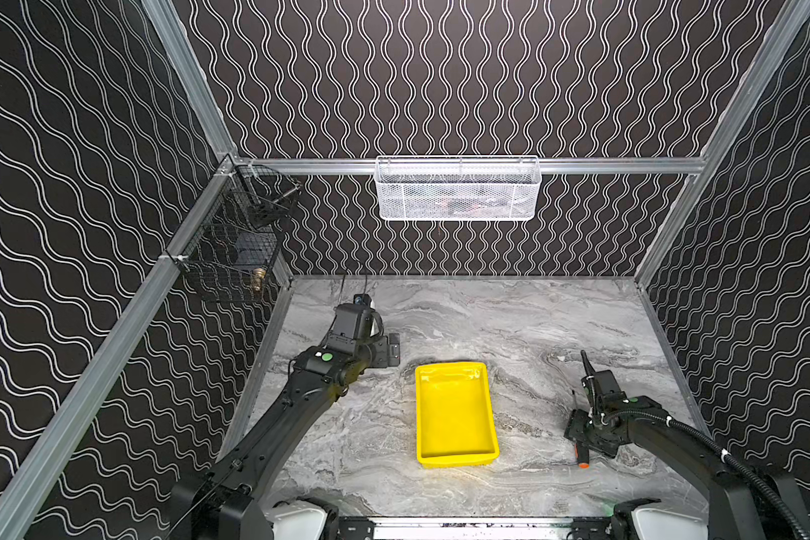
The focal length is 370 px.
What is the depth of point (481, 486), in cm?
83.0
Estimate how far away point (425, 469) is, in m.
0.85
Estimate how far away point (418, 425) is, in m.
0.84
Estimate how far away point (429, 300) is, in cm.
116.9
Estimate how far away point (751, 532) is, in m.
0.42
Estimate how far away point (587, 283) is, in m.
1.22
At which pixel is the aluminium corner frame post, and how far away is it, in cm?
(676, 222), 106.7 cm
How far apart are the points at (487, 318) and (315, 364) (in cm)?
66.1
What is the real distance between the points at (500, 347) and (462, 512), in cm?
44.1
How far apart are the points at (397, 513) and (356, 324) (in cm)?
44.6
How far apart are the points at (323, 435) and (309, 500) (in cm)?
23.8
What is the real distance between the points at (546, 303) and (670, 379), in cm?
39.5
